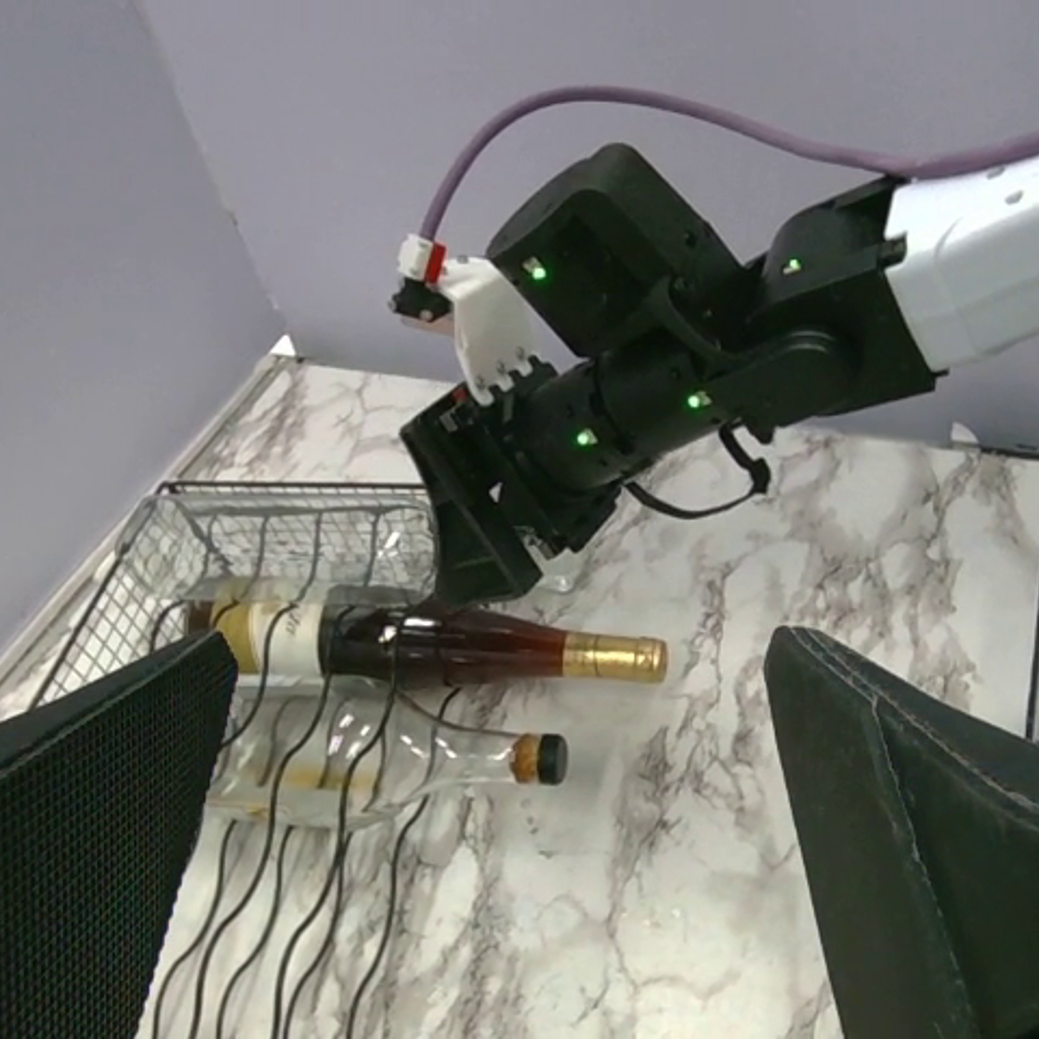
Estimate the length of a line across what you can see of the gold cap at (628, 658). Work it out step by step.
Actual size ≈ 6.5 cm
Endpoints: (562, 653), (666, 661)
Apparent size = sqrt((666 - 562)^2 + (661 - 653)^2) = 104 px
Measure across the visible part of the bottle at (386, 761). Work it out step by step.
Actual size ≈ 8.1 cm
Endpoints: (386, 693), (386, 817)
Apparent size = 817 - 693 = 124 px
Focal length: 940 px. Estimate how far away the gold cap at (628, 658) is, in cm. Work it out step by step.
Depth = focal length * actual size / apparent size = 940 * 6.5 / 104 = 58.8 cm
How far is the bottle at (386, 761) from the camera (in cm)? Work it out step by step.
Depth = focal length * actual size / apparent size = 940 * 8.1 / 124 = 61.4 cm
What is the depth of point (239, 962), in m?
0.544
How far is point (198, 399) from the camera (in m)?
0.908
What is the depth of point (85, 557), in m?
0.817
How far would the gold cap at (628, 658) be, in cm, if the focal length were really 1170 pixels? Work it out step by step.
Depth = focal length * actual size / apparent size = 1170 * 6.5 / 104 = 73.1 cm
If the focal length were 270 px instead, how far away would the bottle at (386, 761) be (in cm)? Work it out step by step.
Depth = focal length * actual size / apparent size = 270 * 8.1 / 124 = 17.6 cm
